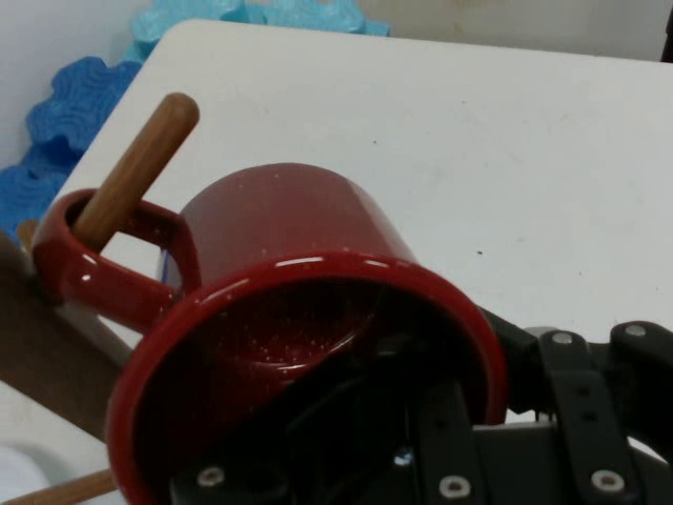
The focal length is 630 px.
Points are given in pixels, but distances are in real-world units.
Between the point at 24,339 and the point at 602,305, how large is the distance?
1.156 ft

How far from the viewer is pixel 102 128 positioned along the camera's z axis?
59.4 cm

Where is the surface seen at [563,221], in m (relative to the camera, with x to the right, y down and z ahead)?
(0.157, -0.021, 0.444)

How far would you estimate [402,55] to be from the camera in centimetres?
56.3

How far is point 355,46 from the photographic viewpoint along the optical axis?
58.0 centimetres

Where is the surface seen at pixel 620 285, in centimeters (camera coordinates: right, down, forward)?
(18.2, 2.2, 41.1)

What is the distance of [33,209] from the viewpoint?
0.596m

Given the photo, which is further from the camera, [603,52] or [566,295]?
[603,52]

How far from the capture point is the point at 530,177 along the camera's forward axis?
468mm

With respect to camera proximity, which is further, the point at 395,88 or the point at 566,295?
the point at 395,88

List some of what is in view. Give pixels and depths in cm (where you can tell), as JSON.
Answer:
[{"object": "wooden peg", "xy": [138, 169], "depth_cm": 14.6}, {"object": "red mug", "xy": [306, 317]}]

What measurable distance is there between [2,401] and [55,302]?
14.77 inches

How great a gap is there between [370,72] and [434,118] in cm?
8.2

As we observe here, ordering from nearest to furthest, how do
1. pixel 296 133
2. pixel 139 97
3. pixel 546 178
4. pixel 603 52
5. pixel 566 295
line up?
pixel 566 295 → pixel 546 178 → pixel 296 133 → pixel 139 97 → pixel 603 52

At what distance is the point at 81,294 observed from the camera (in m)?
0.144

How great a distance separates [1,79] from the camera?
0.647m

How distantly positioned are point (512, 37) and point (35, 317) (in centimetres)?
98.3

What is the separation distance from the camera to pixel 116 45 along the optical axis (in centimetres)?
76.2
